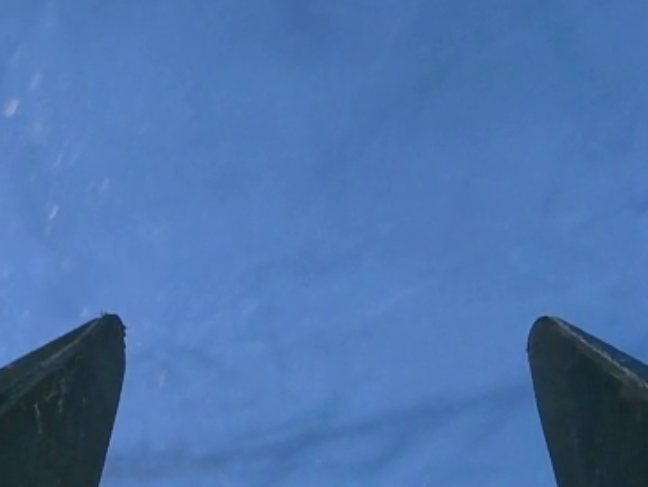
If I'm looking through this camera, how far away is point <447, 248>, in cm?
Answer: 26.1
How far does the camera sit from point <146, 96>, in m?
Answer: 0.229
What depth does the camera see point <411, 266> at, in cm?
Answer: 26.7
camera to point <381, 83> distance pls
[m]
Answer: 0.221
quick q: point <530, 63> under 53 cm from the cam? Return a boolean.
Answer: True
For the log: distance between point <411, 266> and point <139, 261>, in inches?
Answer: 4.1
